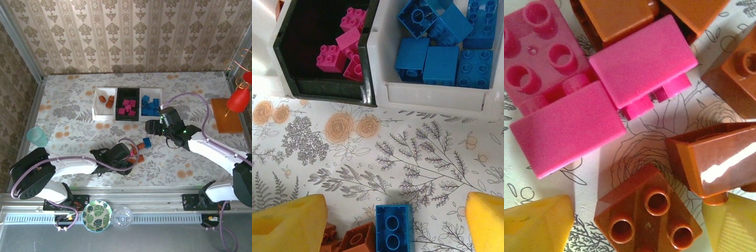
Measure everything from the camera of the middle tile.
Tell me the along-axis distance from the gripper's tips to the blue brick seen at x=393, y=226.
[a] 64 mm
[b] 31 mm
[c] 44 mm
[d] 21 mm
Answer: [a]
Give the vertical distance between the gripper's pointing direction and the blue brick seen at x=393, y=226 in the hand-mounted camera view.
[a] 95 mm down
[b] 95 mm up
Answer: [a]
